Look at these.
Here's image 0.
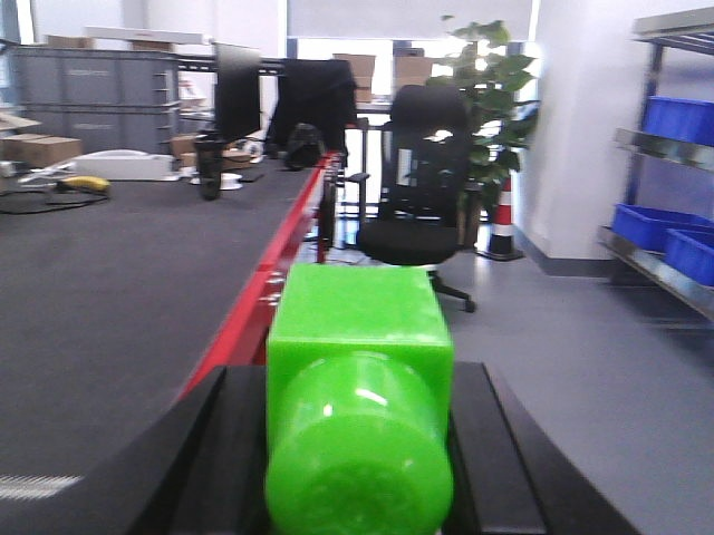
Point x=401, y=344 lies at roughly 0.3 feet from the camera.
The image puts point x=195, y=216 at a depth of 4.7 feet.
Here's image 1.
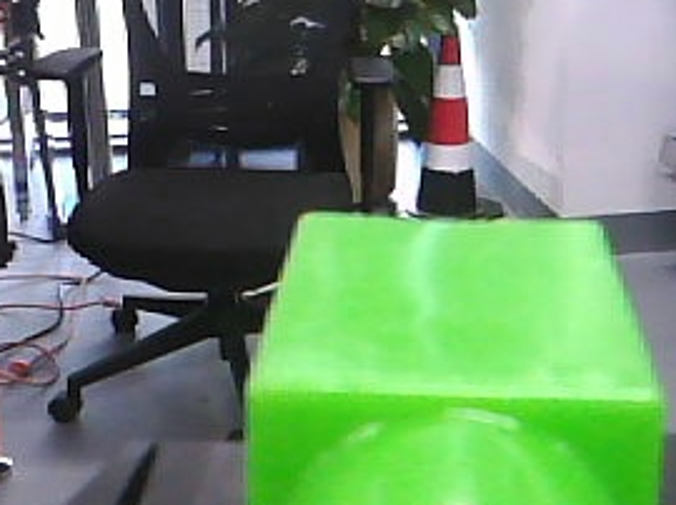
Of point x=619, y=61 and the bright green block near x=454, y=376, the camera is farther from point x=619, y=61.
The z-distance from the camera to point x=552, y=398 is 0.3 feet.
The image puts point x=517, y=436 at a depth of 0.3 feet.
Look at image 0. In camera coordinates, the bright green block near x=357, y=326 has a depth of 0.3 feet.
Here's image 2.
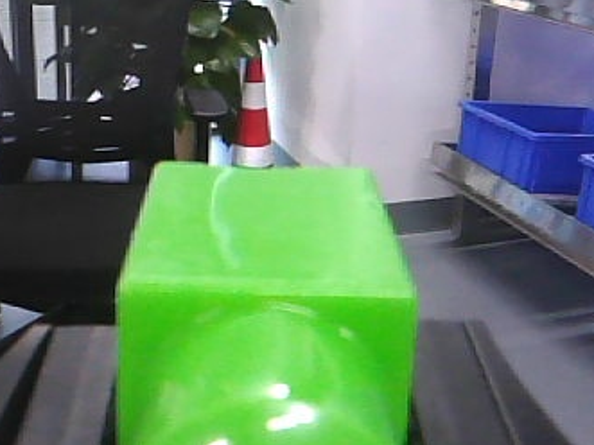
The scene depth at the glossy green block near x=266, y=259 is 0.3 feet.
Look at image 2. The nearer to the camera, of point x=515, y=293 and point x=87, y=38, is point x=87, y=38.
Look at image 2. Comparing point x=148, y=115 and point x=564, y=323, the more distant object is point x=564, y=323.
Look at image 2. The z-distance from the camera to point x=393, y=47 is 8.8 feet.
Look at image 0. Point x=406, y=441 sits 0.3 feet from the camera.
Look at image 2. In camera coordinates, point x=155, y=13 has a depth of 6.7 feet.
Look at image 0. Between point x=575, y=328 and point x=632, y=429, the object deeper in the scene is point x=575, y=328.
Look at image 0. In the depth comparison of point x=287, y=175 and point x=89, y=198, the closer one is point x=89, y=198.
